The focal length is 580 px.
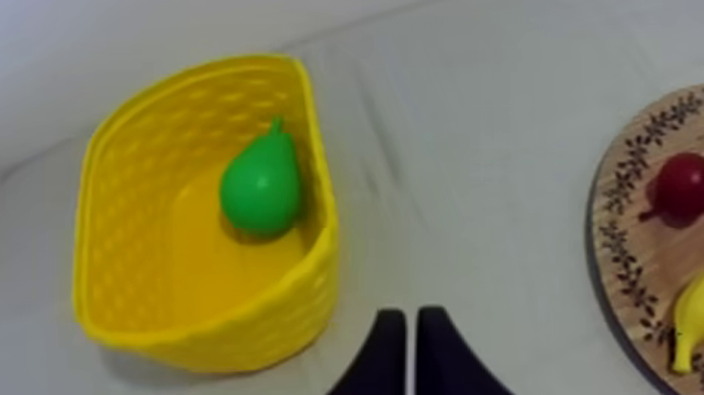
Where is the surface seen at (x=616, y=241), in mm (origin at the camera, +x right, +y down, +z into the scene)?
(193, 31, 387)

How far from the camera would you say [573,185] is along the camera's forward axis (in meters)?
0.44

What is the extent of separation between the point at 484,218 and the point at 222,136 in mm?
234

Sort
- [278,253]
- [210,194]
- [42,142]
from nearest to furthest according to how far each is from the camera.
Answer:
[278,253] → [210,194] → [42,142]

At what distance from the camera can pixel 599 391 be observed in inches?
13.56

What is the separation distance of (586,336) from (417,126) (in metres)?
0.24

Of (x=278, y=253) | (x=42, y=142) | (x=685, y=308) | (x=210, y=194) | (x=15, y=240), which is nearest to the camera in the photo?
(x=685, y=308)

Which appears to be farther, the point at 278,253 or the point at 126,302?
the point at 278,253

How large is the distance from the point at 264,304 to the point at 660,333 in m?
0.26

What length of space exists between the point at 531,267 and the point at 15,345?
0.49 m

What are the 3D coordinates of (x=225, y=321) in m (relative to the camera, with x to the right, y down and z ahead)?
(-0.072, 0.070, 0.314)

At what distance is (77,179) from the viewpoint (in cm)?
58.2

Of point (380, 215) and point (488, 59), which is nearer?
point (380, 215)

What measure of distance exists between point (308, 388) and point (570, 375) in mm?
187

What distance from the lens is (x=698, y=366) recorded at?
1.055 ft

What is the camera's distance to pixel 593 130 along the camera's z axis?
458 millimetres

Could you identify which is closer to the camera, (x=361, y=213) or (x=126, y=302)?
(x=126, y=302)

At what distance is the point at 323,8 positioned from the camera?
58.7 cm

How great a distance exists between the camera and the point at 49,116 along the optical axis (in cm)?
59.9

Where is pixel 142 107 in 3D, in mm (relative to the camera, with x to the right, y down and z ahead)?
(-171, -74, 441)

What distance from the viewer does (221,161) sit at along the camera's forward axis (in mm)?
509

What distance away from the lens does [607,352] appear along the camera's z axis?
0.36 metres

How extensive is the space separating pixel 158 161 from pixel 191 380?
0.19 metres
